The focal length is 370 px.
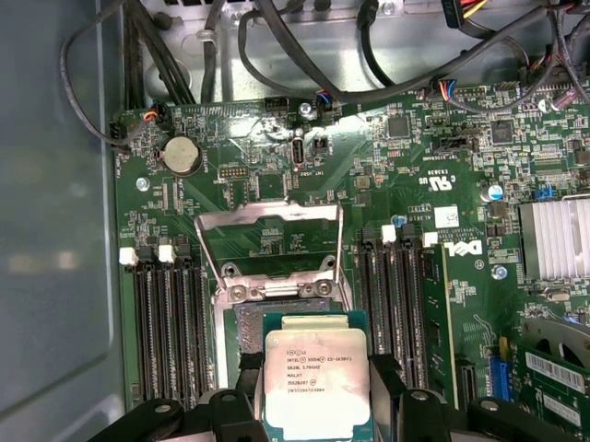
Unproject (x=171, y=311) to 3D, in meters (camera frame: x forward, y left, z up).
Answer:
(0.199, 0.067, -0.047)

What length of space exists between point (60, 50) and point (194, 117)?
0.069 m

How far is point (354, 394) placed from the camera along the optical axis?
0.132 meters

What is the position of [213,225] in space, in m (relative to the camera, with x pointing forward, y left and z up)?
(0.199, 0.044, 0.000)

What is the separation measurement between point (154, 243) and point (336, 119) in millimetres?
124

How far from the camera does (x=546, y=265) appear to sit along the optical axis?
0.624 ft

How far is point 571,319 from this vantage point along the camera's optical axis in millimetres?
198

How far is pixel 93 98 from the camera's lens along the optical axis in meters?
0.194

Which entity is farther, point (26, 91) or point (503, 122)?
point (503, 122)

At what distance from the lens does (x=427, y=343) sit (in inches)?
7.65

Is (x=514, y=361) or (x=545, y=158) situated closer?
(x=514, y=361)

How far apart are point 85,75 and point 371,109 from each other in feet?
0.505

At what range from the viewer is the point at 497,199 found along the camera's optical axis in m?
0.202

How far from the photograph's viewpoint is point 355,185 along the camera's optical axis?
0.204 meters

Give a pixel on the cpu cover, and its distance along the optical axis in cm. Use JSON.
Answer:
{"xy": [267, 214], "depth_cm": 20.3}

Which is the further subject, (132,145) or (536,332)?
(132,145)

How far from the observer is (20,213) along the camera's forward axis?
13.8cm

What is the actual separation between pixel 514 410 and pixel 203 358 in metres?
0.152
